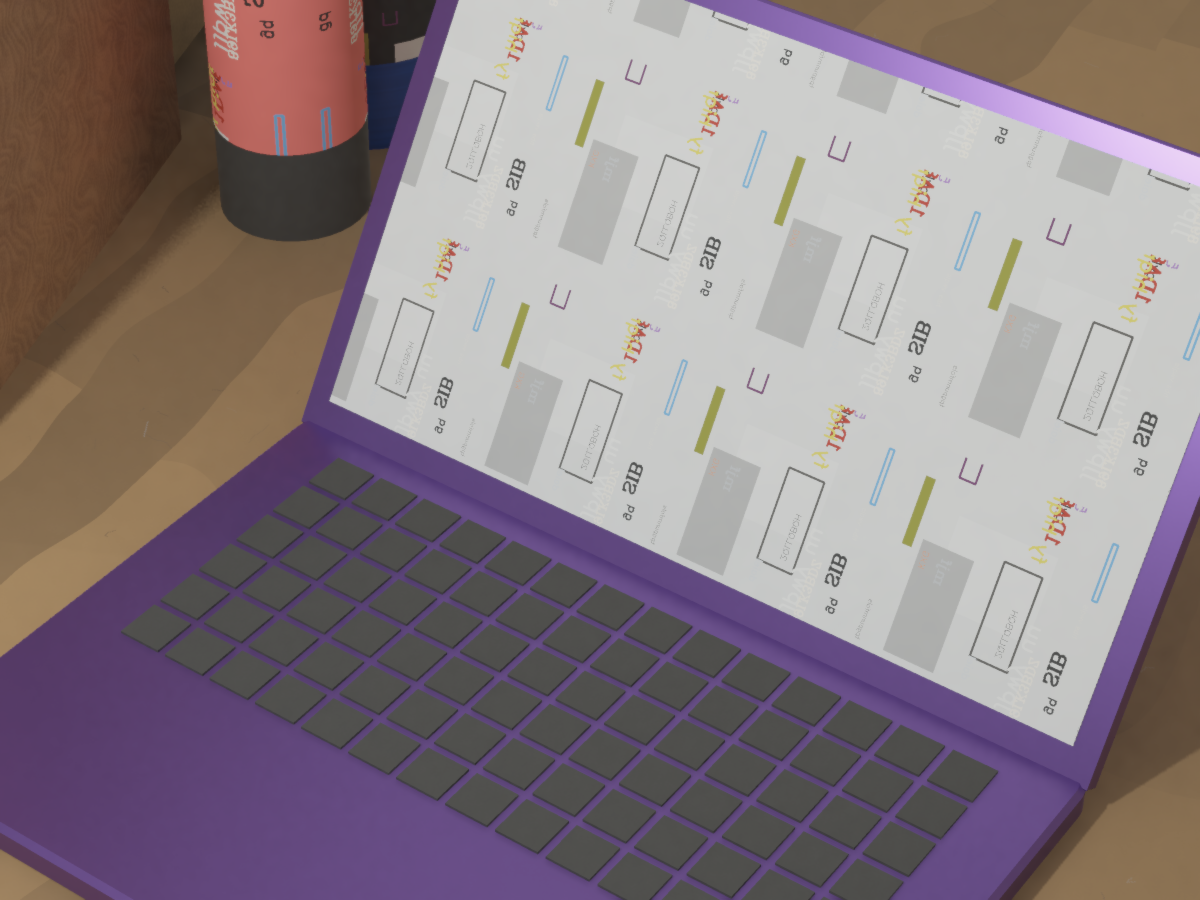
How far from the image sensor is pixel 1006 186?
92.3 centimetres

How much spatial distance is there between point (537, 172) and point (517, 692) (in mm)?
183

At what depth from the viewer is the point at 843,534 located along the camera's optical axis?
0.950 m

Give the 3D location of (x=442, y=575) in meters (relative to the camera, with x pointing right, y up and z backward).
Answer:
(-0.052, -0.042, -0.985)

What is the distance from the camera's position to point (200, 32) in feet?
4.207

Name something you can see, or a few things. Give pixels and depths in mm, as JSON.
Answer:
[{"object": "laptop", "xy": [662, 498], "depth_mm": 982}]

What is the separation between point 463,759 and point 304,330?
25.0cm

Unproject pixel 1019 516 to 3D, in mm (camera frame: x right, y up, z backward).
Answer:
(130, -21, -921)

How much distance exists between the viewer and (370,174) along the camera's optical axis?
1196 mm

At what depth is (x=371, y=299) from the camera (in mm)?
1037

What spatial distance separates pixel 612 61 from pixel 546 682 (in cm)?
21.0

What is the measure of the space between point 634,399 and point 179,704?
7.13 inches

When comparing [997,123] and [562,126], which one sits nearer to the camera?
[997,123]

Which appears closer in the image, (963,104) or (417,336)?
(963,104)

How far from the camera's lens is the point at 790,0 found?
130.7 cm

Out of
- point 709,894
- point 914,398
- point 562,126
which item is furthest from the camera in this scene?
point 562,126

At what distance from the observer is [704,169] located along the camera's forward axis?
974 mm

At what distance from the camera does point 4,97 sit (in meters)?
1.043
